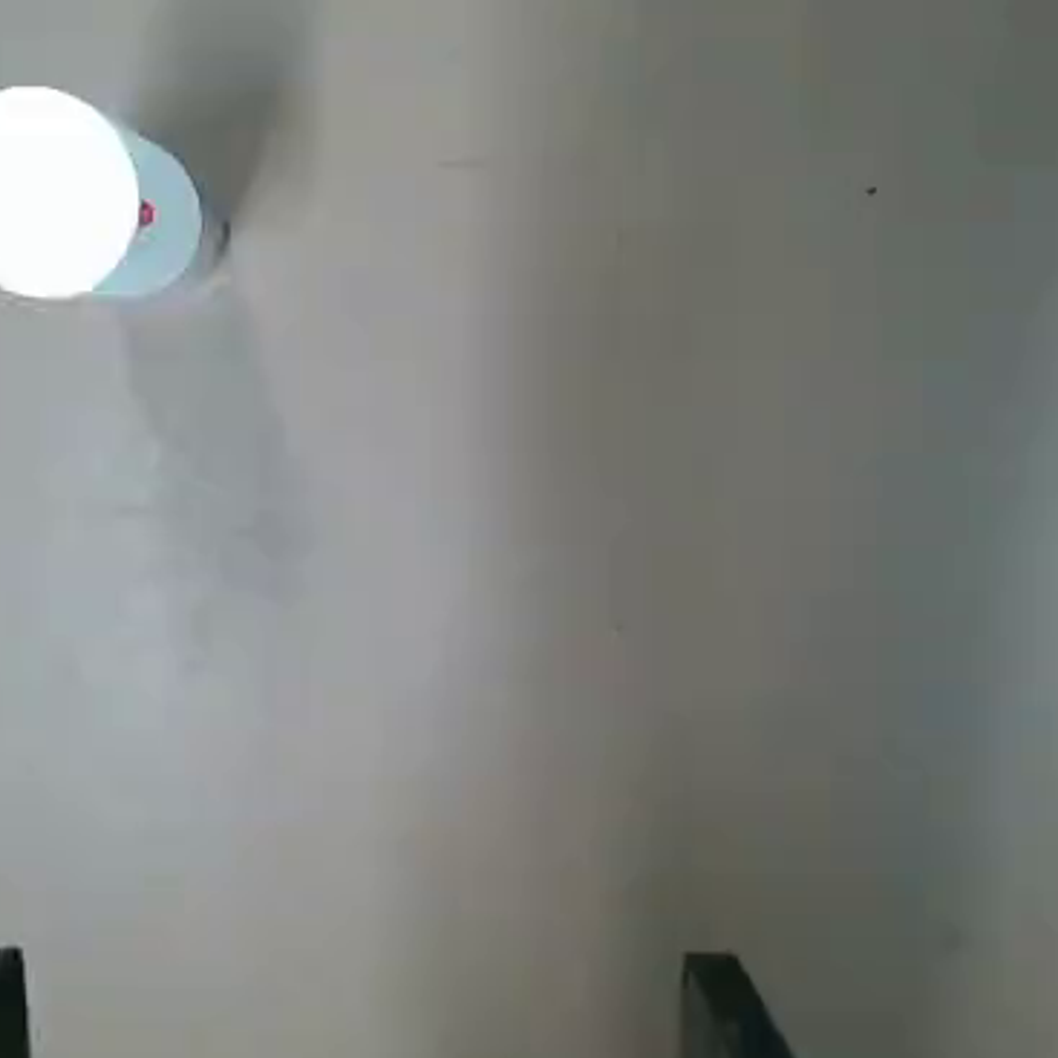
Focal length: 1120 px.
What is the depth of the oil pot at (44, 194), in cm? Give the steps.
Actual size ≈ 5.8 cm
Opposite edges: (23, 296), (120, 125)
Apparent size = sqrt((120 - 23)^2 + (296 - 125)^2) = 197 px
Distance from the camera = focal length * actual size / apparent size = 1120 * 5.8 / 197 = 33.0 cm
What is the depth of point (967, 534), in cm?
54.6
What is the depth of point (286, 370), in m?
0.516
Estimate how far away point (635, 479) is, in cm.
53.4
